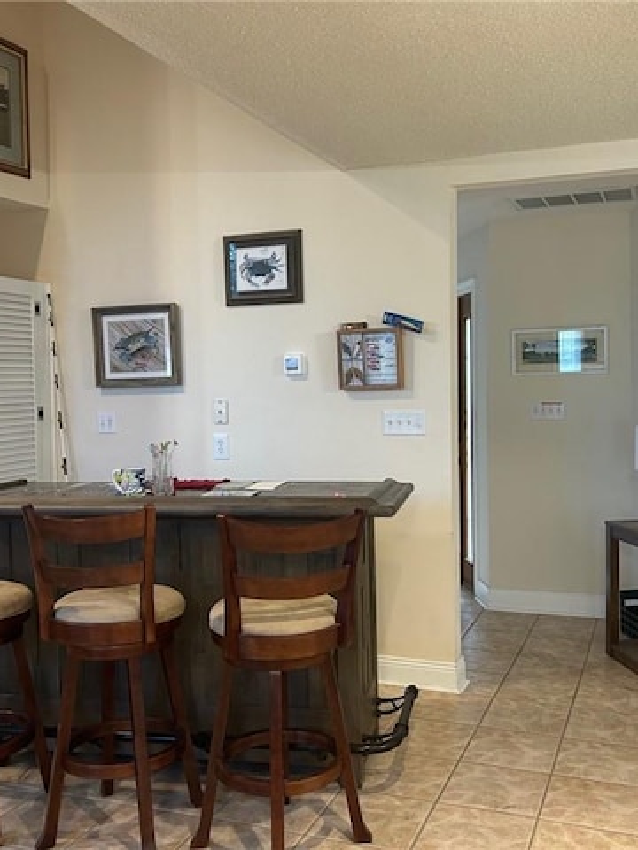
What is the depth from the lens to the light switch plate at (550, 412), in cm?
462.5
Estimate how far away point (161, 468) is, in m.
2.85
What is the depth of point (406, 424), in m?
3.55
